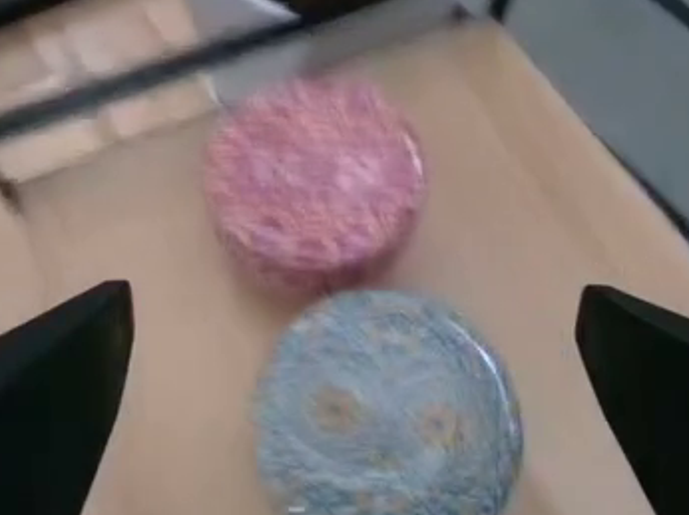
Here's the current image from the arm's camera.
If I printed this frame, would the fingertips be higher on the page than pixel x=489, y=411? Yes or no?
yes
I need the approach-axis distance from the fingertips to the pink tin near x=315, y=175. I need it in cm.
approx. 6.9cm
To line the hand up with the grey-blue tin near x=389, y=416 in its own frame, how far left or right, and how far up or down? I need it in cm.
right 0.8cm, down 3.7cm
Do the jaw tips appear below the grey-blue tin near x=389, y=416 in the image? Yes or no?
no
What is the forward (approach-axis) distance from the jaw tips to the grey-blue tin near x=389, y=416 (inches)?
approx. 0.8in
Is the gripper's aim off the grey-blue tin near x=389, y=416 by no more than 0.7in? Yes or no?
no
